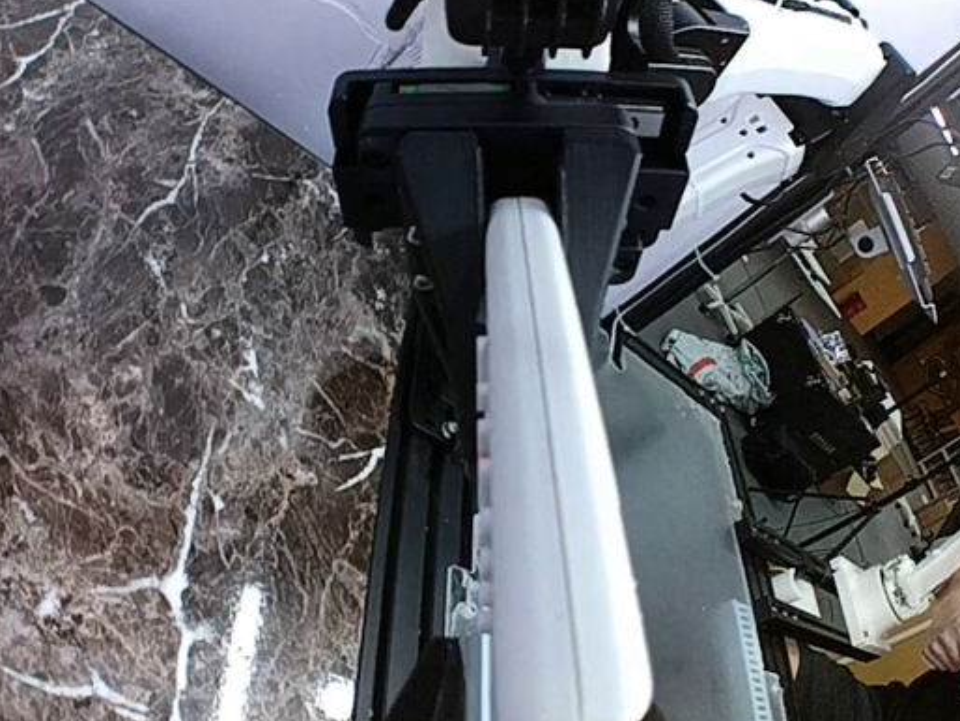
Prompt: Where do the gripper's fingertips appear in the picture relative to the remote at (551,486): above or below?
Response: Below.

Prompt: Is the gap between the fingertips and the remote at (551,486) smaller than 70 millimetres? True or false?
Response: True.

